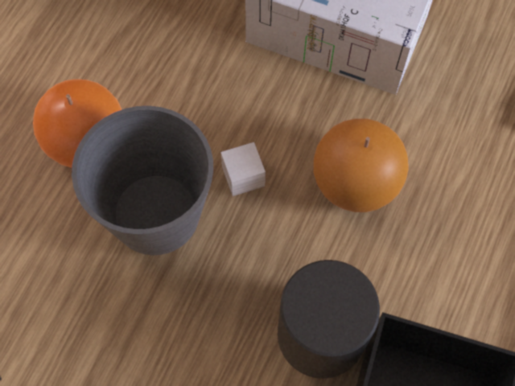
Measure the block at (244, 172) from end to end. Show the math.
Actual size ≈ 3.2 cm
Edge pixels: (236, 147), (250, 190)
Size in pixels = sqrt((250 - 236)^2 + (190 - 147)^2) = 45 px
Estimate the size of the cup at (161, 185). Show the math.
Actual size ≈ 8.8 cm
Edge pixels: (92, 127), (199, 217)
Size in pixels = sqrt((199 - 92)^2 + (217 - 127)^2) = 140 px
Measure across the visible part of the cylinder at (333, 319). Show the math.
Actual size ≈ 5.6 cm
Edge pixels: (279, 312), (376, 326)
Size in pixels = sqrt((376 - 279)^2 + (326 - 312)^2) = 98 px
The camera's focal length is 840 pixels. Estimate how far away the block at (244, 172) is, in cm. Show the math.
Depth = focal length * actual size / size in pixels = 840 * 3.2 / 45 = 59.7 cm
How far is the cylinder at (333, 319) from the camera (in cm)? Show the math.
Depth = focal length * actual size / size in pixels = 840 * 5.6 / 98 = 48.0 cm
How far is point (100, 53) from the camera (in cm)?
63.9
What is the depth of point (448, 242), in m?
0.580
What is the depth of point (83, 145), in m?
0.522
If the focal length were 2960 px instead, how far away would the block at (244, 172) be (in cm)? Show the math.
Depth = focal length * actual size / size in pixels = 2960 * 3.2 / 45 = 210.5 cm
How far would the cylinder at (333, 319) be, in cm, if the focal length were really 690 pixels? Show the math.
Depth = focal length * actual size / size in pixels = 690 * 5.6 / 98 = 39.4 cm
